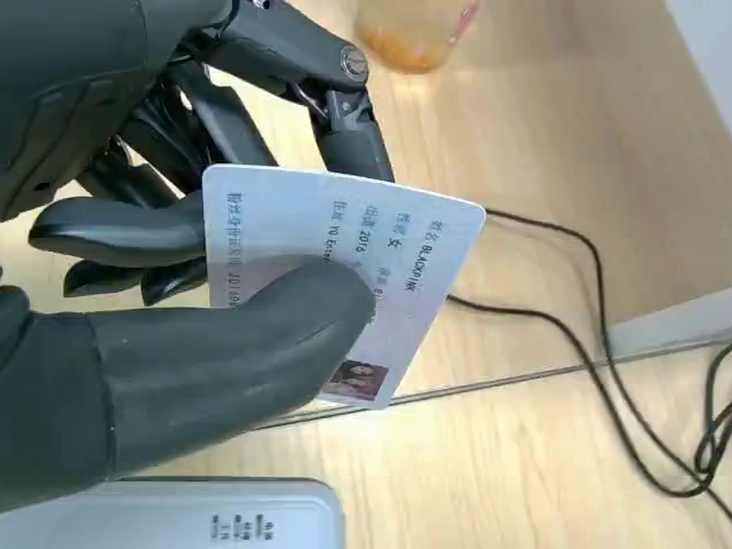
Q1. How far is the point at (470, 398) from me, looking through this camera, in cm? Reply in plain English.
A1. Somewhere near 24 centimetres.

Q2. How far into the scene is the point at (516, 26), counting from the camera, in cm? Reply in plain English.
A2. Somewhere near 34 centimetres.

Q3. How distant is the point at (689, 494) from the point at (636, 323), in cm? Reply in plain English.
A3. Around 9 centimetres.

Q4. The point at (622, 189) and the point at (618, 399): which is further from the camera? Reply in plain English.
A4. The point at (622, 189) is the more distant one.

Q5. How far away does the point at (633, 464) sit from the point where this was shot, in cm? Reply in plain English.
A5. The point at (633, 464) sits about 25 centimetres away.

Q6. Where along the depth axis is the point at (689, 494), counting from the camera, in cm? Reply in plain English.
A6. Looks like 25 centimetres.

